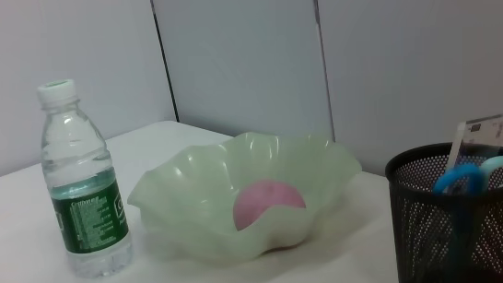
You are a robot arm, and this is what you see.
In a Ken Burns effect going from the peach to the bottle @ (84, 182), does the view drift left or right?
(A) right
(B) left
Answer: B
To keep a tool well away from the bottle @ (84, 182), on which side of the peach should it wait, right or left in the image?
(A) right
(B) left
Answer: A
